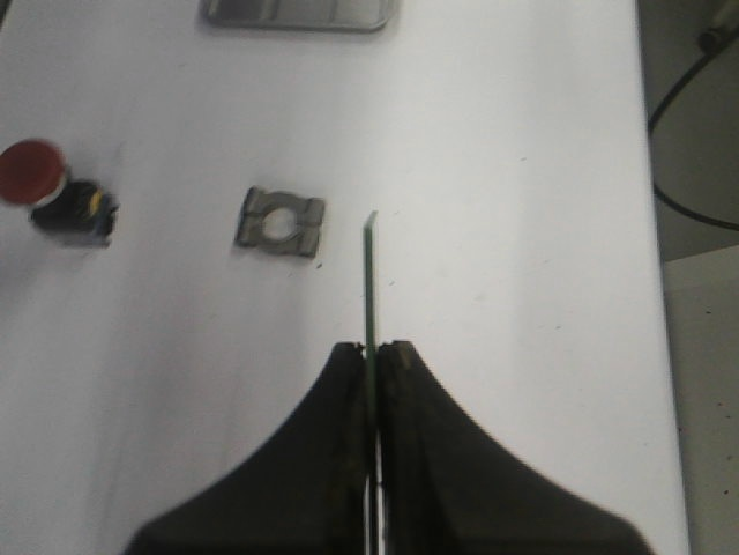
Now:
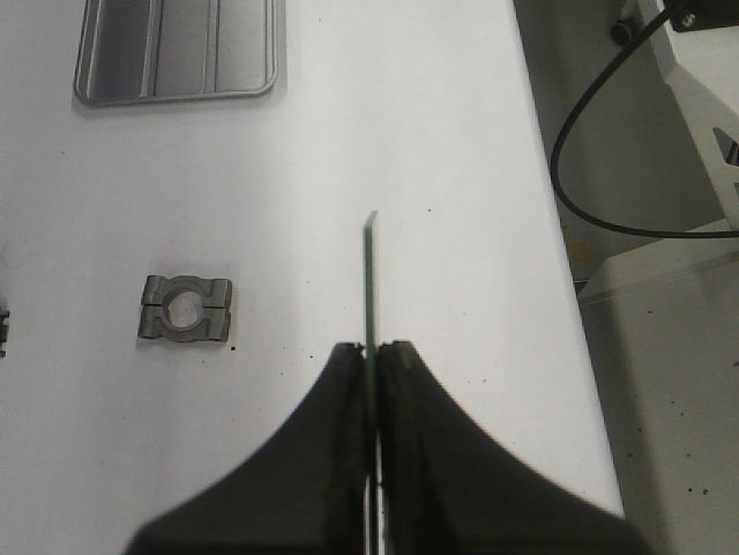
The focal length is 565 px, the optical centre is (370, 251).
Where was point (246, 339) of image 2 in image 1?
[333, 258]
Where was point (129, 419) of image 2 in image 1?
[220, 314]
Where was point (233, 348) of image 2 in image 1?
[320, 265]
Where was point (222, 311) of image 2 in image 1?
[313, 229]
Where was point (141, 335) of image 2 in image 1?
[237, 242]
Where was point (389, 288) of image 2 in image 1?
[476, 232]
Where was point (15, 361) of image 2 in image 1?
[118, 251]
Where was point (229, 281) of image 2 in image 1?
[323, 202]
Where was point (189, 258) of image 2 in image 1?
[289, 177]
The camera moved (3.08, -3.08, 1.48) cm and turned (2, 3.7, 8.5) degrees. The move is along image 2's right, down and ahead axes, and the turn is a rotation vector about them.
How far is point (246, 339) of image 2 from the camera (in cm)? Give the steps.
Match in image 1: (333, 258)
Lens distortion: small
With the camera's turn undone = (333, 258) rotated by (-2, -3.7, -8.5) degrees = (299, 286)
Parallax in x = 299 - 246 = 53 px
Pixels from centre = 299 - 370 = -71 px
Depth = (focal length * move right - pixels from centre * move ahead) / parallax = (565 * 3.08 - (-71) * 1.48) / 53 = (1740.2 - (-105.08)) / 53 = 1845.28 / 53 = 34.8 cm
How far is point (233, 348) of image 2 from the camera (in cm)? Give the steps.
Match in image 1: (320, 265)
Lens distortion: small
With the camera's turn undone = (320, 265) rotated by (-2, -3.7, -8.5) degrees = (287, 295)
Parallax in x = 287 - 233 = 54 px
Pixels from centre = 287 - 370 = -83 px
Depth = (focal length * move right - pixels from centre * move ahead) / parallax = (565 * 3.08 - (-83) * 1.48) / 54 = (1740.2 - (-122.84)) / 54 = 1863.04 / 54 = 34.5 cm
